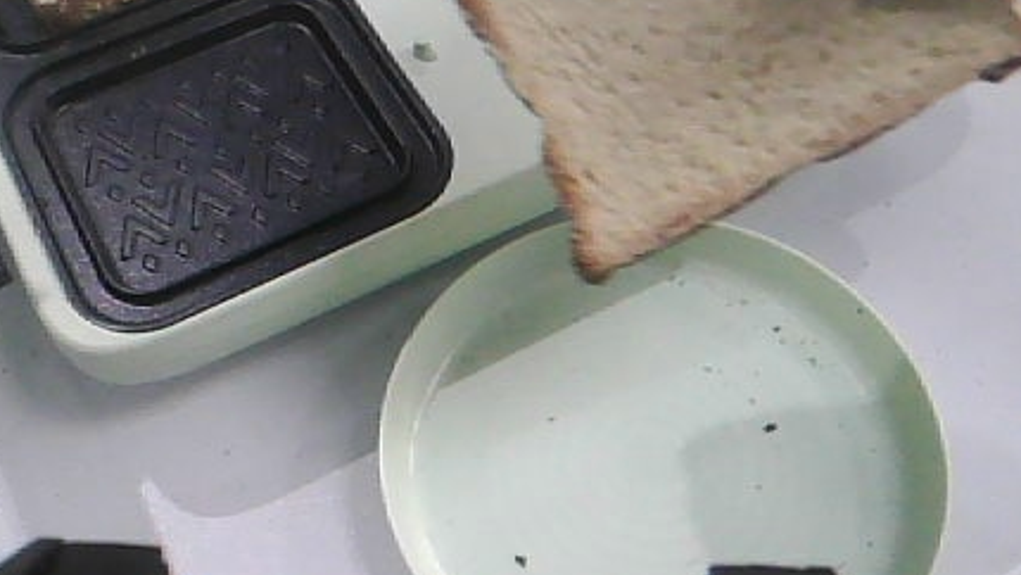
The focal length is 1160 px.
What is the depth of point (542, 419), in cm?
40.9
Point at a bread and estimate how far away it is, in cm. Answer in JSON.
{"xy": [701, 39], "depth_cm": 25.8}
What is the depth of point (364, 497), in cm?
40.1
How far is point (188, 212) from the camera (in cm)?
39.6
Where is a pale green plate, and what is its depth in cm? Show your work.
Position in the image: (594, 443)
Edge pixels: (411, 565), (902, 346)
Apparent span = sqrt((902 - 411)^2 + (565 - 346)^2) = 538 px
Physical span ≈ 18.3 cm
Distance = focal length * physical span / apparent span = 1160 * 18.3 / 538 = 39.5 cm
